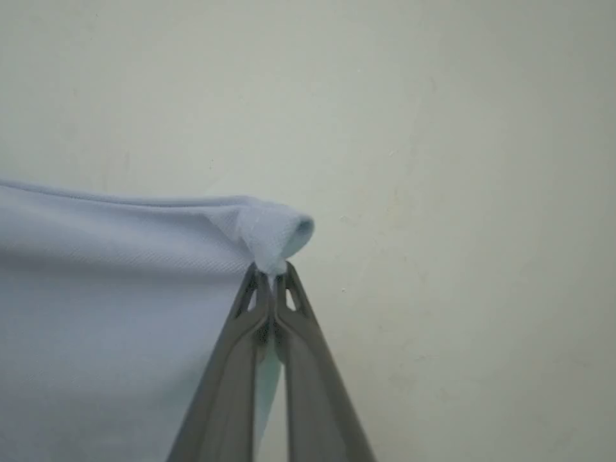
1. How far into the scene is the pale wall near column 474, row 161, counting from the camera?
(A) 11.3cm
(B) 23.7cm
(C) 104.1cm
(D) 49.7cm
(B)
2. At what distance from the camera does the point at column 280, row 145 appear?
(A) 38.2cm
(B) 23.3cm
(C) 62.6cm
(B)
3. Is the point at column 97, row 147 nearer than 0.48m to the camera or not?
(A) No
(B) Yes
(B)
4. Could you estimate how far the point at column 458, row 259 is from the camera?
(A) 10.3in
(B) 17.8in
(A)
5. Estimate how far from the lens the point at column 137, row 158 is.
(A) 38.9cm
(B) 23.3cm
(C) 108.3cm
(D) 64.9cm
(B)
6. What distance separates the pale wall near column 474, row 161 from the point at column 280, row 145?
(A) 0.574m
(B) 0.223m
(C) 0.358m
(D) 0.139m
(D)
